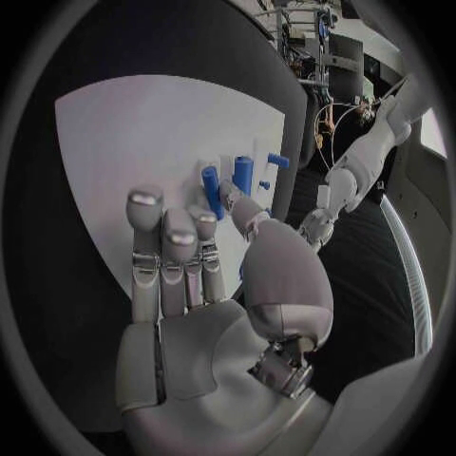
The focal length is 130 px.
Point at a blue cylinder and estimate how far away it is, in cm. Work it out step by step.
Location: (242, 175)
Edges: (234, 174), (252, 176)
Apparent span = sqrt((252 - 234)^2 + (176 - 174)^2) = 18 px
Real span: about 2.2 cm
Distance from the camera = focal length * real span / apparent span = 130 * 2.2 / 18 = 15.9 cm
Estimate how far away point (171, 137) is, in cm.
9.3
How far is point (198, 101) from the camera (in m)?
0.097
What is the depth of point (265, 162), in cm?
24.4
